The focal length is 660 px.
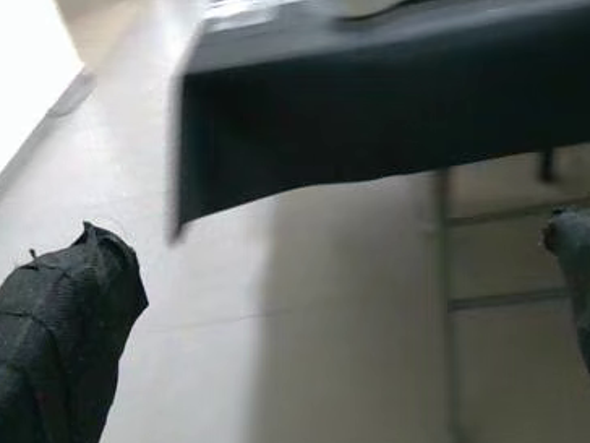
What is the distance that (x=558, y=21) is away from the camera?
44.3 centimetres

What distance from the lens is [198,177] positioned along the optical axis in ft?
1.624

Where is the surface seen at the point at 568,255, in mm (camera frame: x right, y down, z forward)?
(41, 5, 99)

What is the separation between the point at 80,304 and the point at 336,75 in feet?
1.349

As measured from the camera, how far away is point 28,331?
73 millimetres

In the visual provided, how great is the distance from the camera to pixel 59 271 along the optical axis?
0.085 m

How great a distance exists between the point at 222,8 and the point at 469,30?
0.272 metres

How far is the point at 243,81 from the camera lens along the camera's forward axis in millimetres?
484

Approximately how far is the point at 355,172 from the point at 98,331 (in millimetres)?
420

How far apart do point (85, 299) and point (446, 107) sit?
0.420 metres

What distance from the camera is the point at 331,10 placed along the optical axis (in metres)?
0.541

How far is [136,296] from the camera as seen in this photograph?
0.343ft

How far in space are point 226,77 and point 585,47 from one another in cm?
25.5

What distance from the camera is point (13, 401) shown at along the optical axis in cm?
6.7

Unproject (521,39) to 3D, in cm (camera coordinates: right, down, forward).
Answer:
(15.7, -12.6, 44.7)

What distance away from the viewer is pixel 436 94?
18.42 inches

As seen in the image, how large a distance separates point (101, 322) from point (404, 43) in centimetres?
41.3

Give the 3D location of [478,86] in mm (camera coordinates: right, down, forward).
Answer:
(131, -96, 461)
